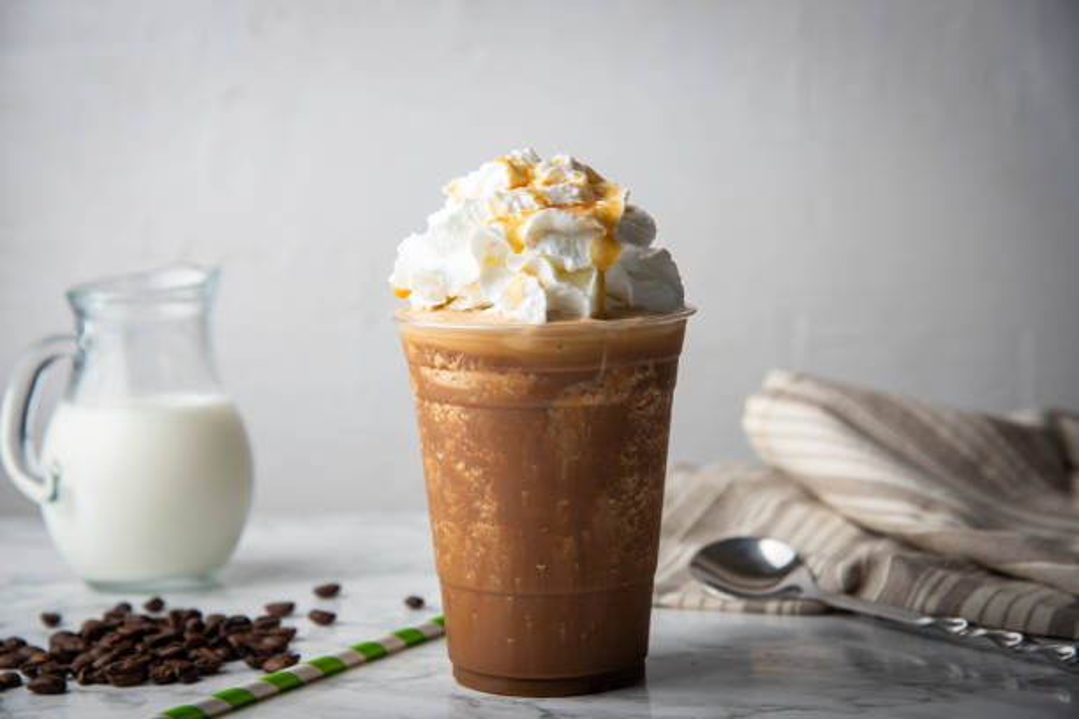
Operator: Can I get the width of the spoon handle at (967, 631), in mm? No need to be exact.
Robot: About 8 mm
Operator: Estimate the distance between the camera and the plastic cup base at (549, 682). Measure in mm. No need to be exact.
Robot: About 629 mm
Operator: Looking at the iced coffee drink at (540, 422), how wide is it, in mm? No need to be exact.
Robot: About 83 mm
